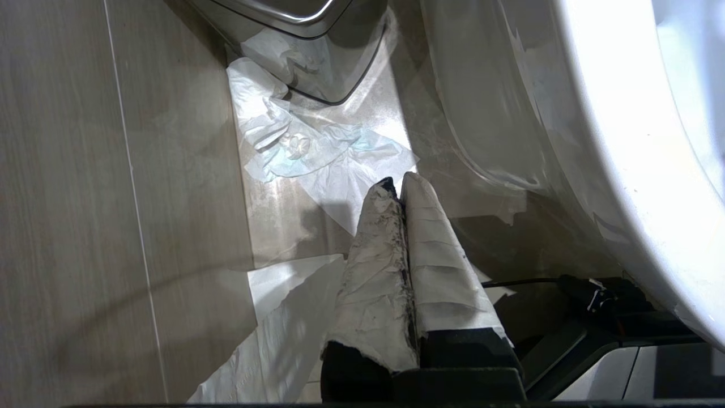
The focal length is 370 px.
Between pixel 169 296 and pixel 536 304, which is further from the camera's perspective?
pixel 536 304

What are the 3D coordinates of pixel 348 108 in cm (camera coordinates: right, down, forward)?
(-2.8, -17.4, 62.3)

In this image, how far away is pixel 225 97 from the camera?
592mm

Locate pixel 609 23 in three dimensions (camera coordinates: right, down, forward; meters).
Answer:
(0.131, -0.101, 0.195)

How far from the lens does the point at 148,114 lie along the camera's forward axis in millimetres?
388

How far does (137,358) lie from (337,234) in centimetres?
34.6

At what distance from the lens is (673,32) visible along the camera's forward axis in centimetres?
37.4

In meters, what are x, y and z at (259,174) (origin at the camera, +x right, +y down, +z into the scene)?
(-0.177, -0.061, 0.617)

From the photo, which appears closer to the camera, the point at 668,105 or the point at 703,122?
the point at 668,105

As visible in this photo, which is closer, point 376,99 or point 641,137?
point 641,137

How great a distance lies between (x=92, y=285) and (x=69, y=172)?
0.088 meters

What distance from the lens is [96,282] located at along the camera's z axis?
28.6 cm

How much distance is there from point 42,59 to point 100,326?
204 mm

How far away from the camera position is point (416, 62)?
62.0 centimetres

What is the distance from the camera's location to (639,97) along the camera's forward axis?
19.7cm

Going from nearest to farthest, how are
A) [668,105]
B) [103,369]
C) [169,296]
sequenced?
[668,105], [103,369], [169,296]

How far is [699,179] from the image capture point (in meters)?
0.197

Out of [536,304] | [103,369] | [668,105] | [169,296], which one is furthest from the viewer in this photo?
[536,304]

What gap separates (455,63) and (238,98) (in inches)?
13.74

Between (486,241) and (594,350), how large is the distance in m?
0.252

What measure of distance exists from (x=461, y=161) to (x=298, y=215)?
0.947 ft

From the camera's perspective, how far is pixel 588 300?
18.65 inches

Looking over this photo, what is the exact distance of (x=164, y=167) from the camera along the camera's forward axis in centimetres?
40.6
